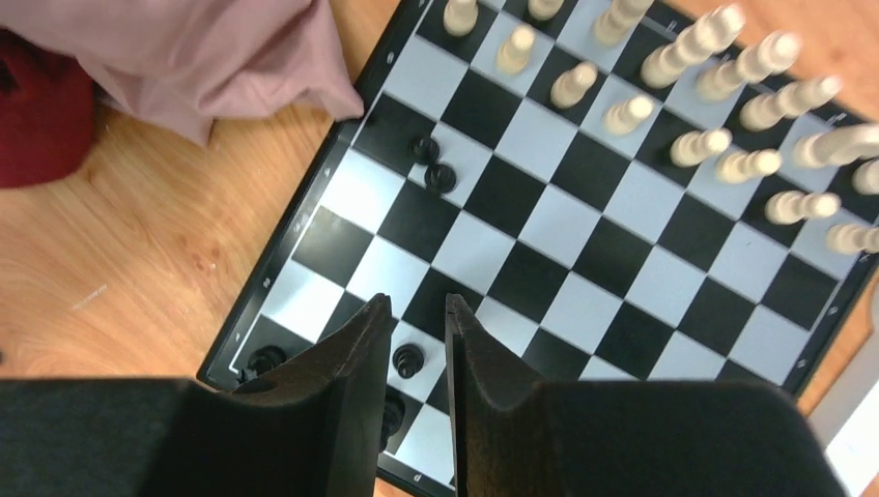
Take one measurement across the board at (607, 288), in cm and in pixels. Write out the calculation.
True size ≈ 27.7 cm
Edges: (328, 134), (797, 393)
Size in pixels = √((797 − 328)² + (393 − 134)²) = 536 px
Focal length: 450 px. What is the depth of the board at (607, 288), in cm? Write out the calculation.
Depth = focal length × true size / size in pixels = 450 × 27.7 / 536 = 23.3 cm
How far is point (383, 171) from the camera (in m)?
0.224
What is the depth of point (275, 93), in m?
0.202
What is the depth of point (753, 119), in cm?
21.9
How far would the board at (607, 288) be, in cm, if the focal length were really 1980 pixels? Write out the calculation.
Depth = focal length × true size / size in pixels = 1980 × 27.7 / 536 = 102.3 cm
